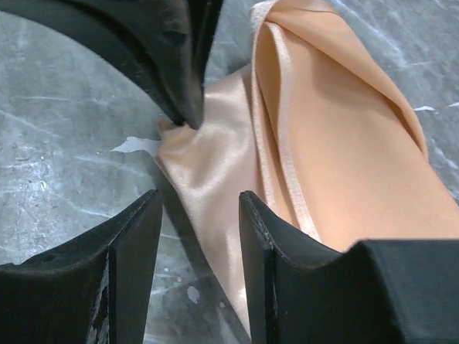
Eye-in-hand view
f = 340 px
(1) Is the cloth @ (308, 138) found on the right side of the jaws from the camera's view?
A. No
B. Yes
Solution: B
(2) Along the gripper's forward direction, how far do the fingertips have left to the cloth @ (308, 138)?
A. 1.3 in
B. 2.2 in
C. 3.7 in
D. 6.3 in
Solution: B
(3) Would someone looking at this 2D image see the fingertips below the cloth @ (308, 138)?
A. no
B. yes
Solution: B
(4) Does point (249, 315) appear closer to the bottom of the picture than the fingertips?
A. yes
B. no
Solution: A
